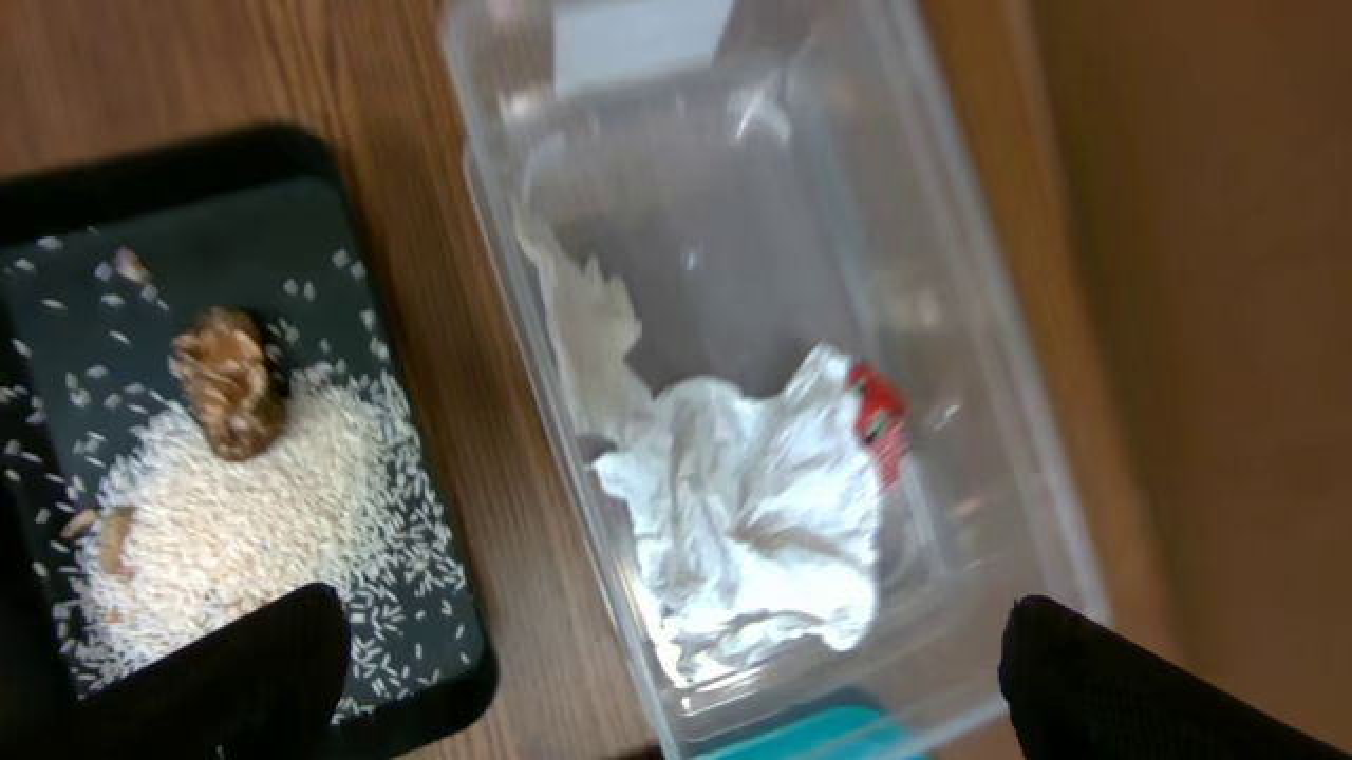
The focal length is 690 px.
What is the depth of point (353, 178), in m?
0.335
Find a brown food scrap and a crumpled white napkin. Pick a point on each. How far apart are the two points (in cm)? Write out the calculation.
Brown food scrap: at (229, 381), depth ≈ 29.6 cm
Crumpled white napkin: at (750, 507), depth ≈ 32.3 cm
Difference across the image ≈ 23.7 cm
Depth difference = 32.3 - 29.6 = 2.7 cm
Distance = sqrt(difference across the image^2 + depth difference^2) = sqrt(23.7^2 + 2.7^2) = 23.9 cm
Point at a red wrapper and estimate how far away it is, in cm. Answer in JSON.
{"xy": [877, 412], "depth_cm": 32.1}
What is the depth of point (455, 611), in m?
0.327
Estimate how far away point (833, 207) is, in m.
0.380
